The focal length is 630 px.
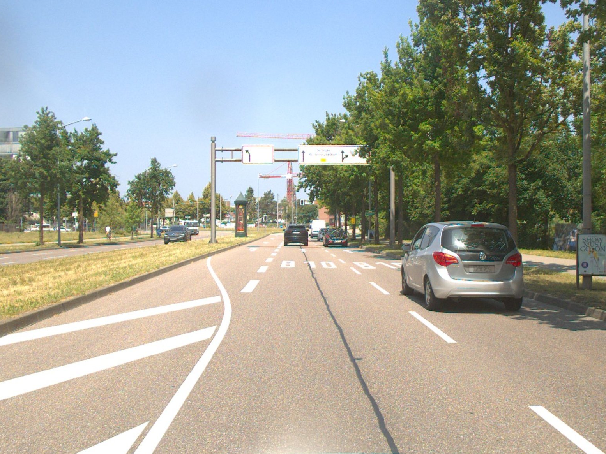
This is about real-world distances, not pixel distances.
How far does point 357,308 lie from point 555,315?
3463mm

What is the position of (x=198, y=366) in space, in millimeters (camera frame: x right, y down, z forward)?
(-1122, 1437, 6832)

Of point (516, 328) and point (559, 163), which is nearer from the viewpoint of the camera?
point (516, 328)

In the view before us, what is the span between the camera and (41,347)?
25.8ft

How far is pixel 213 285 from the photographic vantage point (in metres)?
15.8

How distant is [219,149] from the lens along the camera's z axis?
1703 inches

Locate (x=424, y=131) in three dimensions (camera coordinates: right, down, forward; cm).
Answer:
(515, -389, 2658)

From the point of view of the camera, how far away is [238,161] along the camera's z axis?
142ft

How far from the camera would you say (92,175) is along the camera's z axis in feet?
191

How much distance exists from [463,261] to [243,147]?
34.0m

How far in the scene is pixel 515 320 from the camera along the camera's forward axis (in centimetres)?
1026

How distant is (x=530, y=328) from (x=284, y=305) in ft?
15.3

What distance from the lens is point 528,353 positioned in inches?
297

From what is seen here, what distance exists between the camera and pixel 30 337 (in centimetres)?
844

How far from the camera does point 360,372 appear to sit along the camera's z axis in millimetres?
6408

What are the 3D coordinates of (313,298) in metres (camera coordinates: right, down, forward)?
(0.23, 1.43, 13.16)

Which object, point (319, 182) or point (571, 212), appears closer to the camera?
point (571, 212)

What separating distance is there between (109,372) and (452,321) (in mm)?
5707

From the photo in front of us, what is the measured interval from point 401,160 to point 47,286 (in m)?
24.6

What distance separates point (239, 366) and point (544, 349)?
385 cm

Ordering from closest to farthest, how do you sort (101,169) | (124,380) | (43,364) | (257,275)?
(124,380) → (43,364) → (257,275) → (101,169)

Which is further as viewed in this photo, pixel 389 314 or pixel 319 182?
pixel 319 182

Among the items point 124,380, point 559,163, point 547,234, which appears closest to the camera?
point 124,380
